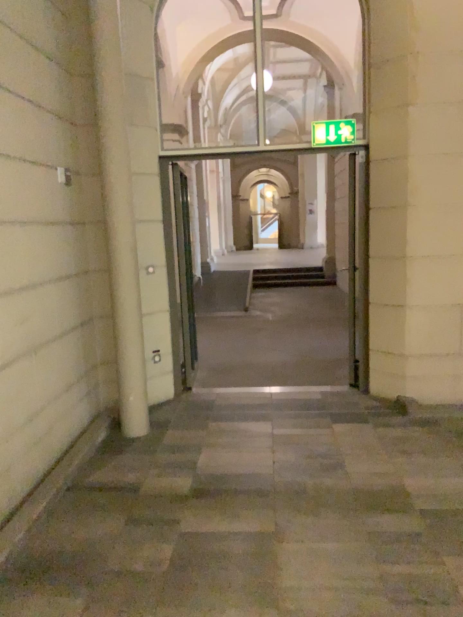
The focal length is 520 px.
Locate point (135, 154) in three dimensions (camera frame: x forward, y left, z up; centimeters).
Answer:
(371, 69, 106)

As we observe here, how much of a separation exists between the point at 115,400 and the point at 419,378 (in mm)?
2579

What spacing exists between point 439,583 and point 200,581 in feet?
3.35

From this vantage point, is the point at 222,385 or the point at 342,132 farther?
the point at 222,385

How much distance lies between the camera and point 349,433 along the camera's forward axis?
3736 mm

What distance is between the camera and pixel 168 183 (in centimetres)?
457

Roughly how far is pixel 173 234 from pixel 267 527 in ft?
9.18

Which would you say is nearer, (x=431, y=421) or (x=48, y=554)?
(x=48, y=554)

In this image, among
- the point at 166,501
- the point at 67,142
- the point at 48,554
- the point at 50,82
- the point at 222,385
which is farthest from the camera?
the point at 222,385

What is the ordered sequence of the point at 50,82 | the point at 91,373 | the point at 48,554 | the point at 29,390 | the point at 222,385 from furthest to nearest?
the point at 222,385
the point at 91,373
the point at 50,82
the point at 29,390
the point at 48,554

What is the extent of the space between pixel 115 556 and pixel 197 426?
159 cm

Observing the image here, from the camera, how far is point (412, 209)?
4.14 m

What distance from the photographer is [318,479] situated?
311cm

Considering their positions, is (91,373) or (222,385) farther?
(222,385)

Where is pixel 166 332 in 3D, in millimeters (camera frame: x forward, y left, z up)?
(4590, 570, -275)

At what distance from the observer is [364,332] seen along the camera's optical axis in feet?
14.9

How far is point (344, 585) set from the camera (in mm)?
2197

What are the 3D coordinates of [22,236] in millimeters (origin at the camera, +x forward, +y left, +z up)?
(3105, 1257, 394)

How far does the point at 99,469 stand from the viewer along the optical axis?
10.9ft

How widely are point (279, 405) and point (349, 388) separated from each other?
2.36ft

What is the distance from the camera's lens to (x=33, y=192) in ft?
10.7

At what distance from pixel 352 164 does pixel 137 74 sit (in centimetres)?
198

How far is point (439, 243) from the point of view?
13.5 feet
